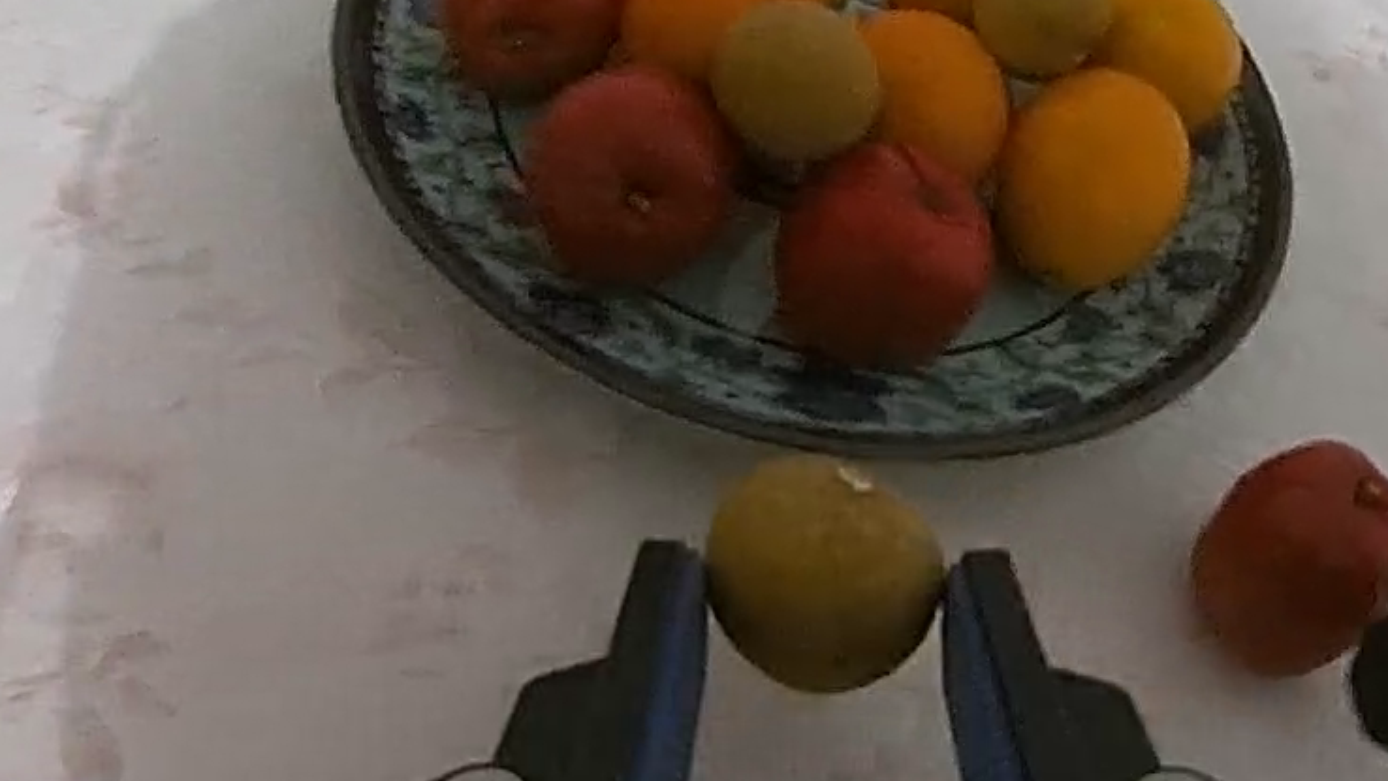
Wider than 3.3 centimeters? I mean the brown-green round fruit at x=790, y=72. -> No
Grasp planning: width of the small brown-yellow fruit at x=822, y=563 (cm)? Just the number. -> 2.6
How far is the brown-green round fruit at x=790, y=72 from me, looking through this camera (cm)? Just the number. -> 15.9
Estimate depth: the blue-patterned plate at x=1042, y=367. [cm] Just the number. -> 17.7
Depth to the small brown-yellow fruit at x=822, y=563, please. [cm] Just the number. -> 11.7
